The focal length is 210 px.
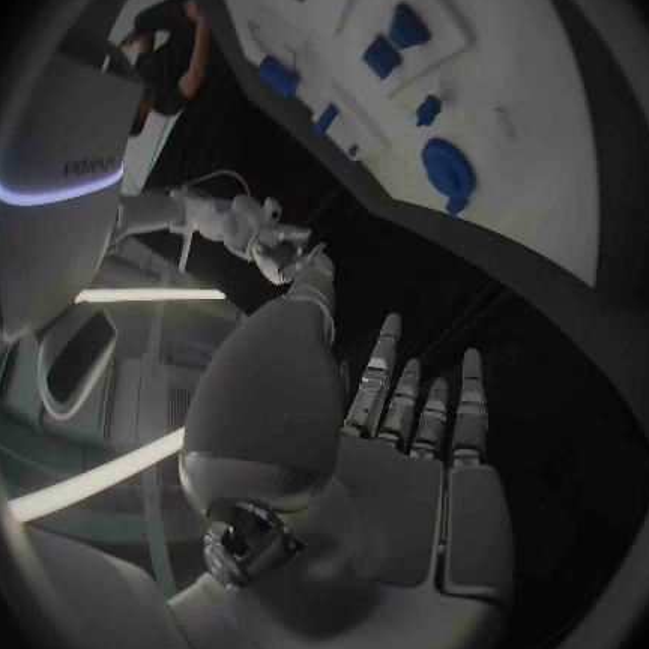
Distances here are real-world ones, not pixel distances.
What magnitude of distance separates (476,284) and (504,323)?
204 mm

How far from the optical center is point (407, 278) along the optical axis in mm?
1116

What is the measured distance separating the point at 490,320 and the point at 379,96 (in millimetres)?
785

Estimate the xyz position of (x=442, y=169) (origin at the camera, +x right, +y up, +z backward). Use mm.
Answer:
(108, 115, -146)

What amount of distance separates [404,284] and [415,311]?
166 mm

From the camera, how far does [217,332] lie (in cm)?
295.2

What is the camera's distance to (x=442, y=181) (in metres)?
0.15

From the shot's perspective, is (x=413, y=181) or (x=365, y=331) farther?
(x=365, y=331)

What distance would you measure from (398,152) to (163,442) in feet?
5.76

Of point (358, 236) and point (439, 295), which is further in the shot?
point (358, 236)

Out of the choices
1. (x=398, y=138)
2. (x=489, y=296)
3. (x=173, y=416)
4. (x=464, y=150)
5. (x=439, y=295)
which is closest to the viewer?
(x=464, y=150)

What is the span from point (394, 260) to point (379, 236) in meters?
0.19

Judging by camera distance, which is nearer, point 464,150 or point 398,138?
point 464,150

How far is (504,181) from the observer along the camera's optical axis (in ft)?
0.35

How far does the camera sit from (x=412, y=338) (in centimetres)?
101.6

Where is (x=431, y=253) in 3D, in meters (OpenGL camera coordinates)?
(0.590, 0.314, -0.992)

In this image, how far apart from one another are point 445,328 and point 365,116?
33.70 inches

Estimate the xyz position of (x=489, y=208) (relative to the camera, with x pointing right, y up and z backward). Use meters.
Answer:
(0.161, 0.092, -0.146)

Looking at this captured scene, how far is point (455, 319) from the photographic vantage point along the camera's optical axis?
796 mm

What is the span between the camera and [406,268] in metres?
1.13

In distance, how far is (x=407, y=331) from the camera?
105.3cm

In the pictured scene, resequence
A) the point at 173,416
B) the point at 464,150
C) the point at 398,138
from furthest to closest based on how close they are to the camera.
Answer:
the point at 173,416, the point at 398,138, the point at 464,150

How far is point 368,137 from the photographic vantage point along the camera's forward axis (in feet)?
0.69
